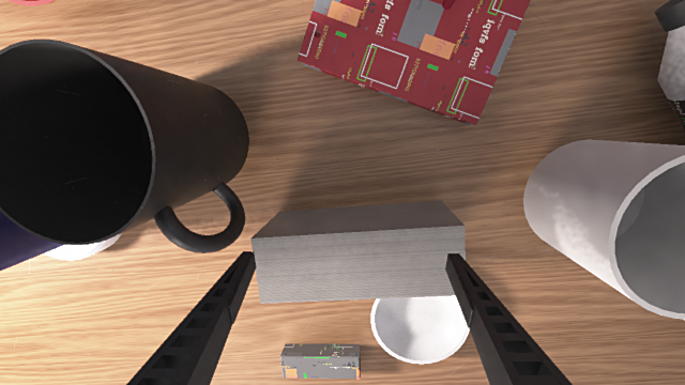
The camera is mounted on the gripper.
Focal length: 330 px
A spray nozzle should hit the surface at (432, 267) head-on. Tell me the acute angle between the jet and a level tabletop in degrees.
90 degrees
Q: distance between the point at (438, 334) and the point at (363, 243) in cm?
12.9 cm
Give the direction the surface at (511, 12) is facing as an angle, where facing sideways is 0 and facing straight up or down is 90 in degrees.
90 degrees
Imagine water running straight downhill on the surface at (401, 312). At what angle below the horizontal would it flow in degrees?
0 degrees
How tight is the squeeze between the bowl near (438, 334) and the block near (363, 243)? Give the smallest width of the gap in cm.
0.8 cm
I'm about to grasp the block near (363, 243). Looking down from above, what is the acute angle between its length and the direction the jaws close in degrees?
5 degrees
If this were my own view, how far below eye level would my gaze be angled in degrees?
78 degrees
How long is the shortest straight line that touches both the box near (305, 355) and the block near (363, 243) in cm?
7.5 cm
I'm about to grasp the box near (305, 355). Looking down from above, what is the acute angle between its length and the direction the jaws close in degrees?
3 degrees
